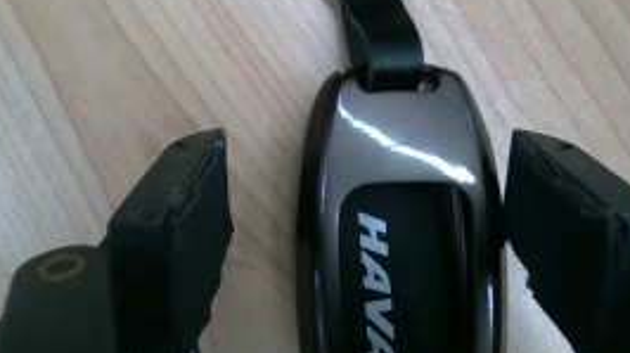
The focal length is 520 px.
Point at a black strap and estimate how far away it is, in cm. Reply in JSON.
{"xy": [382, 36], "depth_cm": 10.2}
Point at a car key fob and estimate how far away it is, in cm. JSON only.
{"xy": [399, 221], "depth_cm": 10.3}
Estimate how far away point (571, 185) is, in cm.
7.7
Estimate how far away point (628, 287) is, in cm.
6.7
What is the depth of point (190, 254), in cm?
7.4
